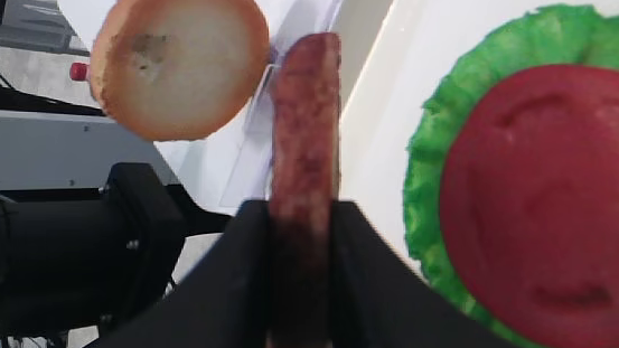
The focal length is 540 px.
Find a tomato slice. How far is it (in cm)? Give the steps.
Location: (546, 210)
Edges: (547, 66), (547, 346)
Apparent size = 346 − 66 = 280 px
True size ≈ 8.3 cm
Distance = focal length × true size / apparent size = 540 × 8.3 / 280 = 16.0 cm
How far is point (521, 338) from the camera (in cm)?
17.3
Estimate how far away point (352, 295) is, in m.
0.085
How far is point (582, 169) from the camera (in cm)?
15.7
